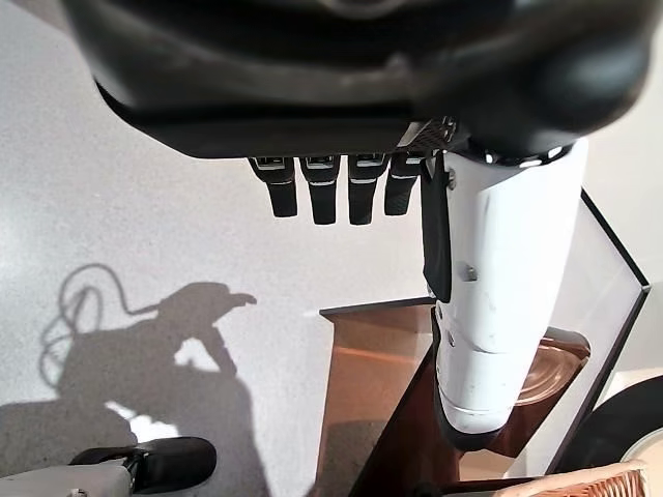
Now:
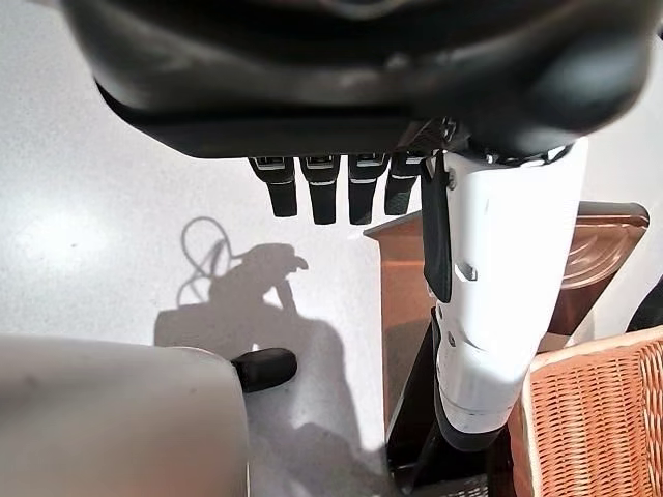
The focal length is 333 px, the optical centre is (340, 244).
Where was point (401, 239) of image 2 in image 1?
[356, 326]
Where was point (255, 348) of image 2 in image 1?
[169, 434]
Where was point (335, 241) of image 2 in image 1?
[289, 316]
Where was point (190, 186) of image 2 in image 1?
[143, 228]
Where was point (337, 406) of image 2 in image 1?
out of view
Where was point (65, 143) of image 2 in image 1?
[12, 152]
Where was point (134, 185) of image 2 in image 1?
[78, 214]
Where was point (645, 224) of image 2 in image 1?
[587, 354]
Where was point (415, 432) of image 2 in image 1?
out of view
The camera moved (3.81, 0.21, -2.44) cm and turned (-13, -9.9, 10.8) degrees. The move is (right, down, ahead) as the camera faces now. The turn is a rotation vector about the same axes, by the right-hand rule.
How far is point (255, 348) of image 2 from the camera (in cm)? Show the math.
In image 1: (169, 434)
Lens distortion: small
With the camera's turn undone = (169, 434) rotated by (13, 9.9, -10.8) degrees = (274, 355)
Parallax in x = 274 − 255 = 19 px
Pixels from centre = 274 − 340 = -66 px
Depth = (focal length × move right − pixels from centre × move ahead) ÷ parallax = (333 × 3.81 − (-66) × (-2.44)) ÷ 19 = (1268.73 − 161.04) ÷ 19 = 1107.69 ÷ 19 = 58.3 cm
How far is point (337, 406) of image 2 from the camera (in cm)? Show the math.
In image 1: out of view, so can't triangulate
Depth by eye ≈ 59.0 cm
